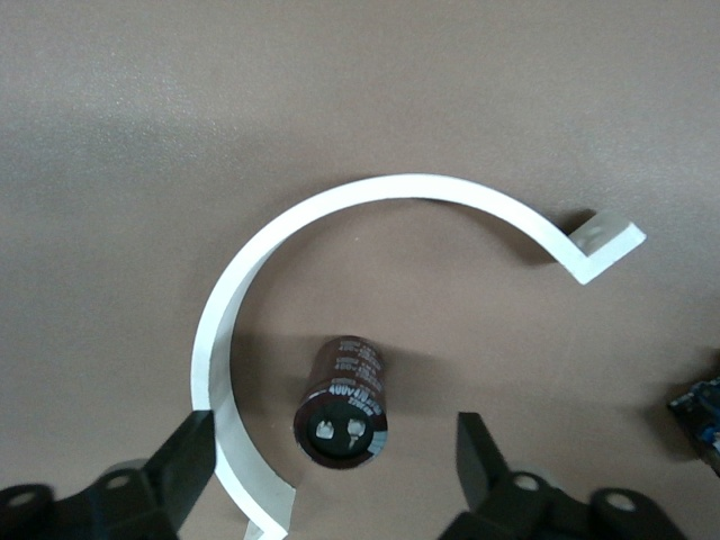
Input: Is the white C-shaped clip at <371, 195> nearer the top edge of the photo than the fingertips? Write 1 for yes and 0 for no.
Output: 1
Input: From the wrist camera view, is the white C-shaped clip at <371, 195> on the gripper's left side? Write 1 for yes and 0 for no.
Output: 0
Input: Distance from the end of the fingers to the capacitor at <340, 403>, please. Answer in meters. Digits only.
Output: 0.036
